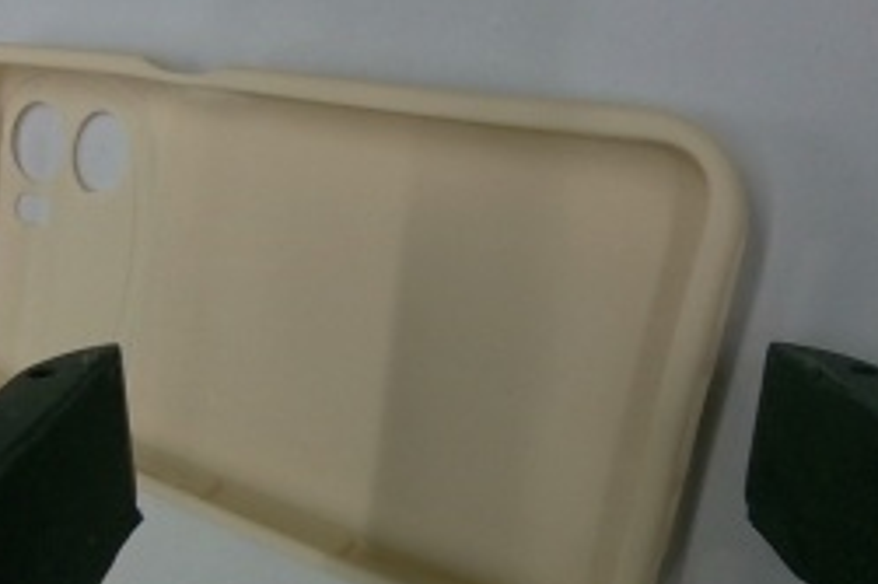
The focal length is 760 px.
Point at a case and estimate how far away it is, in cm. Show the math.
Position in the image: (341, 292)
Edge pixels: (259, 524), (373, 84)
Size in the image = √((373 − 259)² + (524 − 84)²) = 455 px
Real size ≈ 8.5 cm
Depth = focal length × real size / size in the image = 760 × 8.5 / 455 = 14.2 cm
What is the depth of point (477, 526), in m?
0.127
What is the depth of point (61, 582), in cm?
7.6
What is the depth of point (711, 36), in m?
0.108
